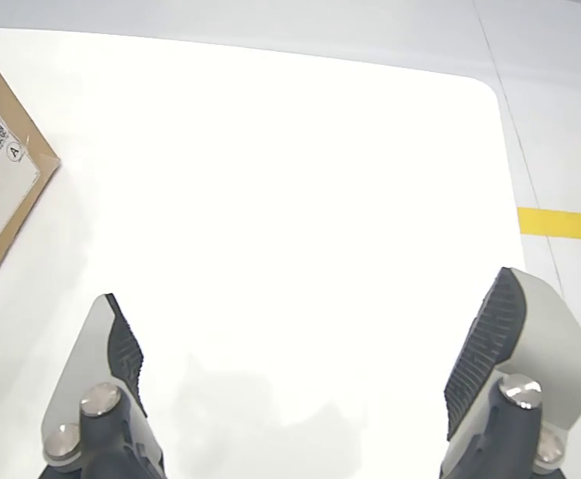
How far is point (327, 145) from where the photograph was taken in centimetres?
37.2

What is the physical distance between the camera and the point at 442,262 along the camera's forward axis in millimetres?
309

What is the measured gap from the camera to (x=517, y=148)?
4.154 feet

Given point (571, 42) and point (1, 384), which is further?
point (571, 42)

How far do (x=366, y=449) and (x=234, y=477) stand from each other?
0.087 metres

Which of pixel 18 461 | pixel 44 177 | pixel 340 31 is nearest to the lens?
pixel 18 461

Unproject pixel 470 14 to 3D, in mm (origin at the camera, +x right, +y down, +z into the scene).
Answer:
(822, -1037, 1662)

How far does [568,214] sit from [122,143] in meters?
1.309

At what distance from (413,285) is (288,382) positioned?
0.125m

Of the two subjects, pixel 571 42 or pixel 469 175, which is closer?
pixel 469 175

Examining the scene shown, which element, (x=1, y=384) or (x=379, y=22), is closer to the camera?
(x=1, y=384)

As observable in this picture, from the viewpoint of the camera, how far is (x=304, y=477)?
0.765ft

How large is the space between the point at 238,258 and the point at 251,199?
5.9cm

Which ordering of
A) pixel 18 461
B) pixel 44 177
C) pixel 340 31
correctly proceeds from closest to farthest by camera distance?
pixel 18 461
pixel 44 177
pixel 340 31

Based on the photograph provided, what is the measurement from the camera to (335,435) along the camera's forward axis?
245mm

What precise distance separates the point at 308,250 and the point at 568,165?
4.451ft

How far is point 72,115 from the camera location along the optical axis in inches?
15.28

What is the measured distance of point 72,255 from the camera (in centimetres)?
31.1

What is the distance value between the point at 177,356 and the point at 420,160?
27.9cm

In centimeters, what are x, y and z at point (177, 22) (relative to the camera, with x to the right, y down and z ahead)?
(-47.7, -88.3, 157.2)

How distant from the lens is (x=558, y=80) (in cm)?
145.0

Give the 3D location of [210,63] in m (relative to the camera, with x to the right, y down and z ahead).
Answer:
(-0.092, -0.193, 0.426)

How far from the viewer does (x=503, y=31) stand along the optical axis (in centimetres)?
160.3
